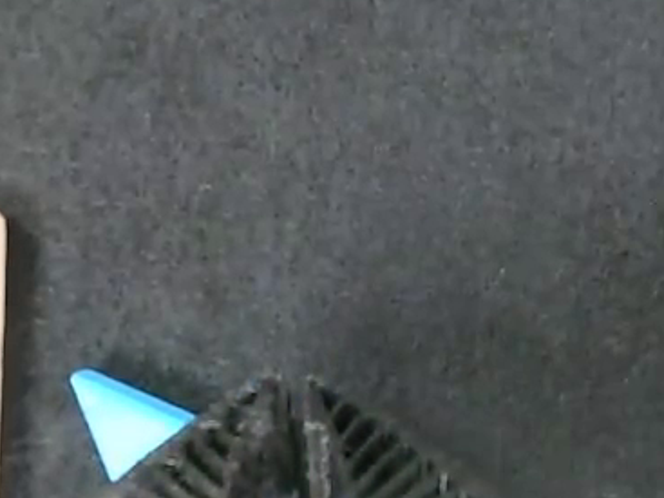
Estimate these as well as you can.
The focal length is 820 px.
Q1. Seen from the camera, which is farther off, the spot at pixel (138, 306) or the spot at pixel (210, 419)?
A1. The spot at pixel (138, 306), I'd say.

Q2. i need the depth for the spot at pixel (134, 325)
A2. I'd estimate 138 mm.

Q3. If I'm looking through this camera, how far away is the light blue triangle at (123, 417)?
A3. Close to 130 mm.

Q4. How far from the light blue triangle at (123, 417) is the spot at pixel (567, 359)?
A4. Roughly 73 mm.

